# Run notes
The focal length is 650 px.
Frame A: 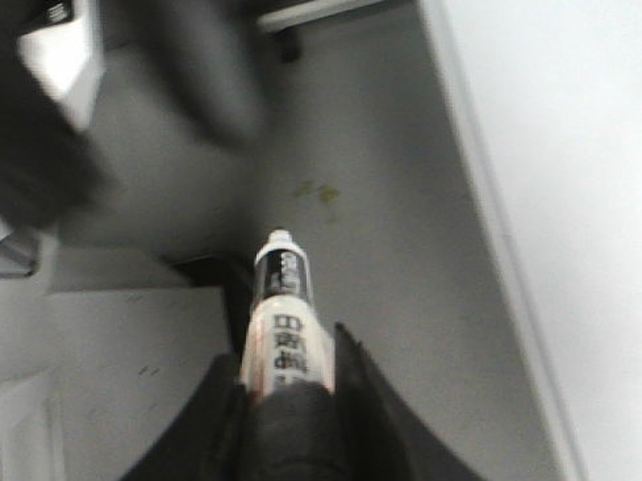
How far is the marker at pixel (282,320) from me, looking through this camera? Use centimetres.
12.4 centimetres

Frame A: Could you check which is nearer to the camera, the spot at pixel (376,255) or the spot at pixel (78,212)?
the spot at pixel (78,212)

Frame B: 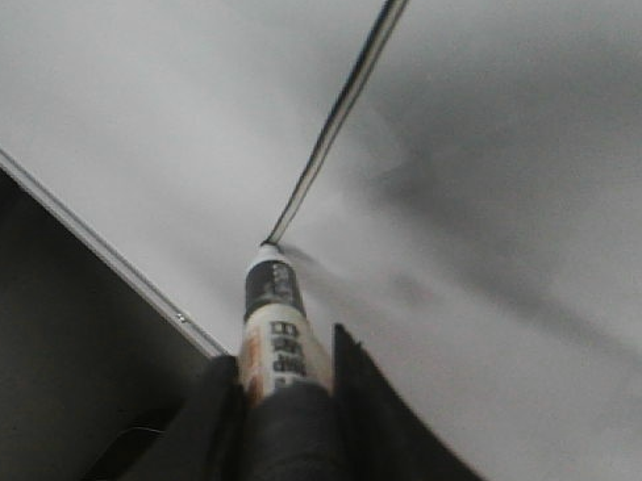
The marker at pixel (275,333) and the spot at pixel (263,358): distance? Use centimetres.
0.8 centimetres

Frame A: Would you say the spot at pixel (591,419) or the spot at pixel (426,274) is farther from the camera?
the spot at pixel (426,274)

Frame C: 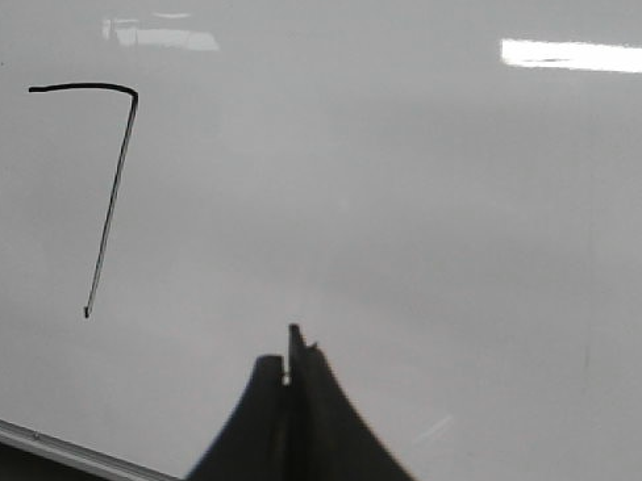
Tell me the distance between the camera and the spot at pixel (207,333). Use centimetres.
41.4 centimetres

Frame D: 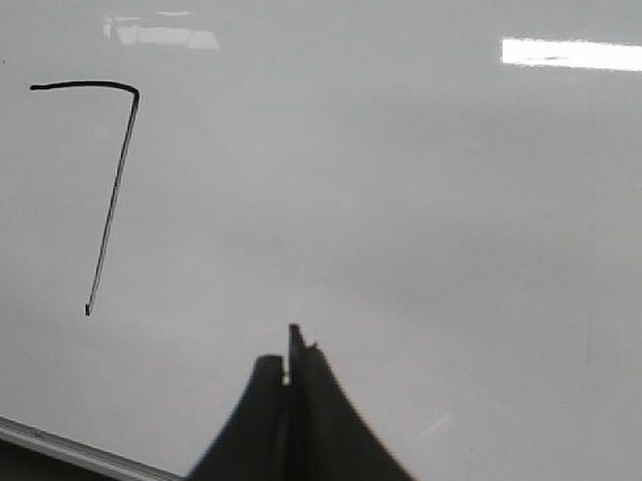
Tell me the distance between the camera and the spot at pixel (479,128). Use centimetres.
33.7 centimetres

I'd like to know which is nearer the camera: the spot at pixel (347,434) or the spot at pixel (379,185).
the spot at pixel (347,434)

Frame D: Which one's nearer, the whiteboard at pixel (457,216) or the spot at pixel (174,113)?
the whiteboard at pixel (457,216)

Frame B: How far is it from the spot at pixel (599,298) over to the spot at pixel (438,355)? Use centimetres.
5.8 centimetres

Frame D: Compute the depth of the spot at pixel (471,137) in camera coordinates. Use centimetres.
33.9 centimetres

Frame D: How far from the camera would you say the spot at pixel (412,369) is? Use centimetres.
36.8 centimetres

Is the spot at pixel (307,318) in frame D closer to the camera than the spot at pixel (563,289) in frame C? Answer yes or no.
no

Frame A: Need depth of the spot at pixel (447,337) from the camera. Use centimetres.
103.6 centimetres

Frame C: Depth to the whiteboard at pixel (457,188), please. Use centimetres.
34.4 centimetres

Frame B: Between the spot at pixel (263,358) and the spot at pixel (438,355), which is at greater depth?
the spot at pixel (438,355)

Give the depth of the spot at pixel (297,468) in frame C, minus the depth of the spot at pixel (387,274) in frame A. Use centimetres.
-97.8 centimetres

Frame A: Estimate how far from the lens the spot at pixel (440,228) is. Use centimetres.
107.6 centimetres

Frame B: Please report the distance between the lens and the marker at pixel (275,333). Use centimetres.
11.3 centimetres

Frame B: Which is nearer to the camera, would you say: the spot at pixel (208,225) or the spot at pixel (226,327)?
the spot at pixel (208,225)

